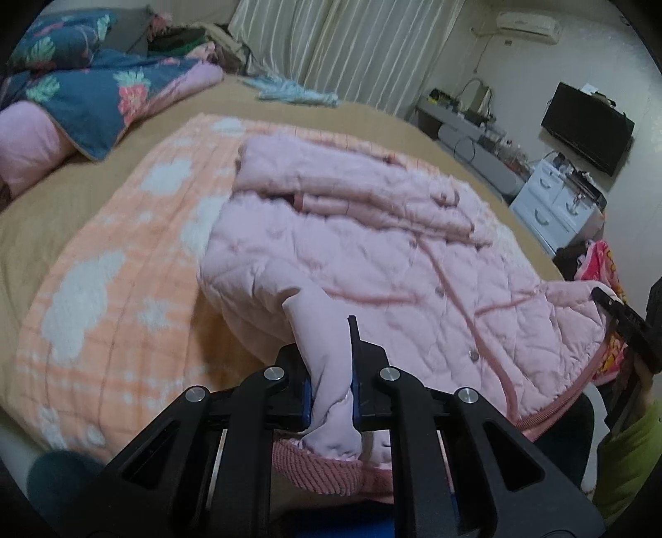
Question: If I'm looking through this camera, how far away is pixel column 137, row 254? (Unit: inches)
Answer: Approximately 9.0 inches.

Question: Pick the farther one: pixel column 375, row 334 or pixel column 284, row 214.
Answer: It would be pixel column 284, row 214.

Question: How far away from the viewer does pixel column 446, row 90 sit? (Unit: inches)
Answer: About 93.9 inches from the camera.

